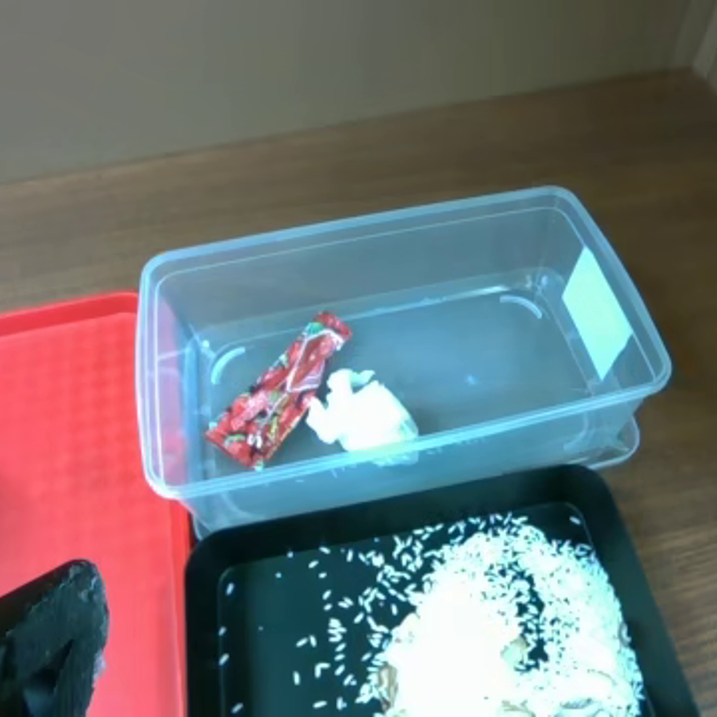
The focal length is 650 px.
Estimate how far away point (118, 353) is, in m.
0.51
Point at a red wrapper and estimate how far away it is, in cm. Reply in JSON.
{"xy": [249, 429], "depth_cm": 45.7}
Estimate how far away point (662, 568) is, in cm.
42.1
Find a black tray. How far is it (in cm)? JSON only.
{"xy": [249, 624], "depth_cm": 39.9}
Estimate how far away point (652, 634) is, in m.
0.38
